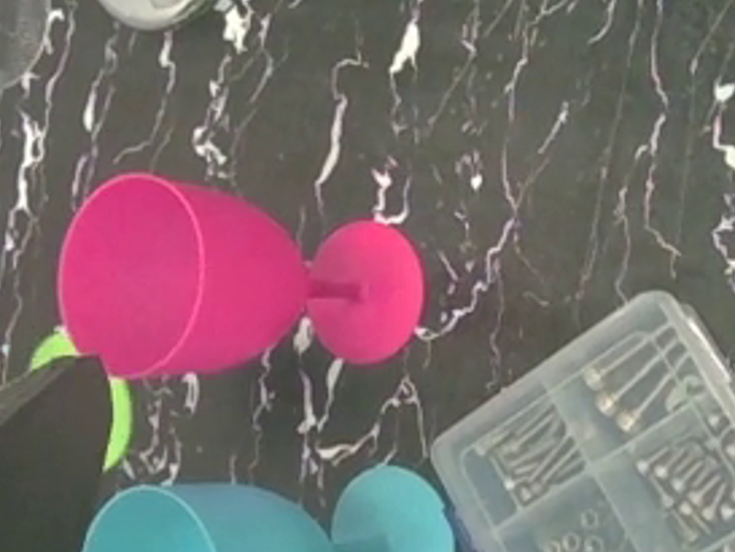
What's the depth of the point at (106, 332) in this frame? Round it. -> around 0.51 meters
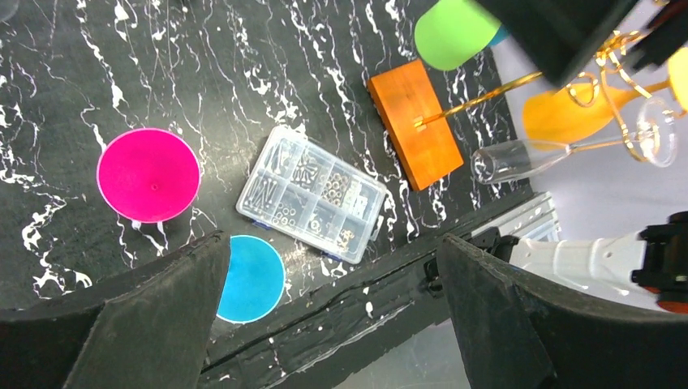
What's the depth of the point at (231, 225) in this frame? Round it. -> around 0.50 meters
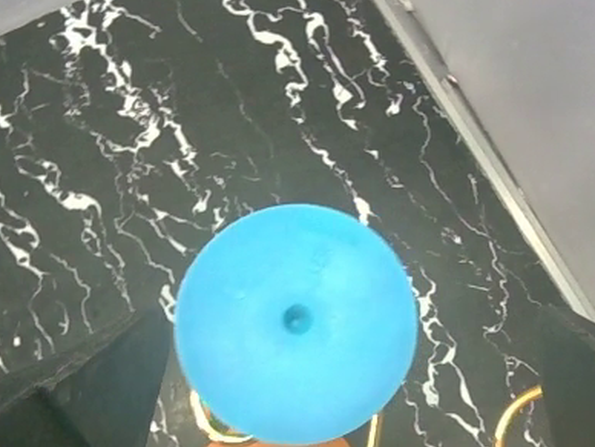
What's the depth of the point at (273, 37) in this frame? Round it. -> around 0.61 meters
